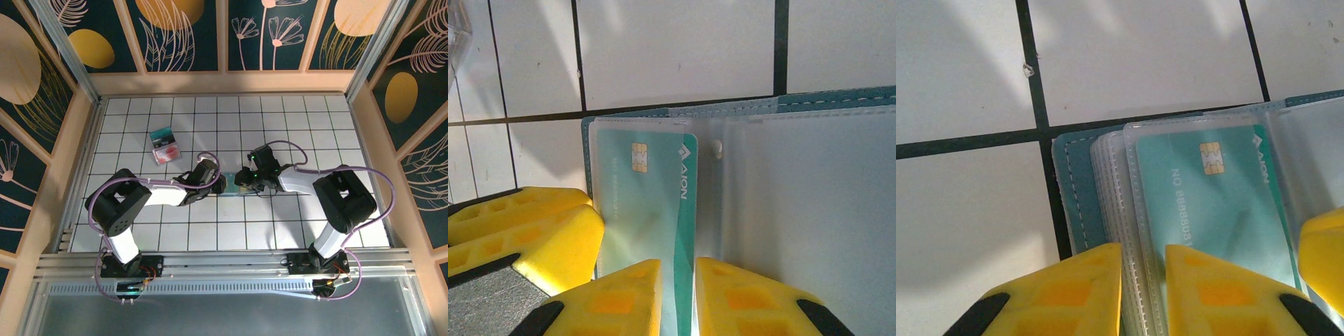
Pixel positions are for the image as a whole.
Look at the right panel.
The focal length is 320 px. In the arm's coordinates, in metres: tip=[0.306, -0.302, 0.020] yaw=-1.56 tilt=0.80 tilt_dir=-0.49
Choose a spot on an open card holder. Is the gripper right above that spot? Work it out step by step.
Open card holder: at (1077, 190)
Spot straight below the gripper: (1141, 260)
Error right in the picture ≈ -0.018 m
Error up in the picture ≈ 0.020 m
Picture right, in the arm's axes = (cos(yaw), sin(yaw)) = (cos(-1.56), sin(-1.56)) = (0.011, -1.000)
Picture up, in the arm's axes = (-sin(yaw), cos(yaw)) = (1.000, 0.011)
Move = error right × picture right + error up × picture up = -0.018 × (0.011, -1.000) + 0.020 × (1.000, 0.011) = (0.020, 0.018) m
New position = tip + move = (0.306, -0.302) + (0.020, 0.018) = (0.326, -0.284) m
Length of the move = √(0.020² + 0.018²) = 0.027 m
Lined up (within 0.02 m)? 0.027 ≥ 0.02, so no
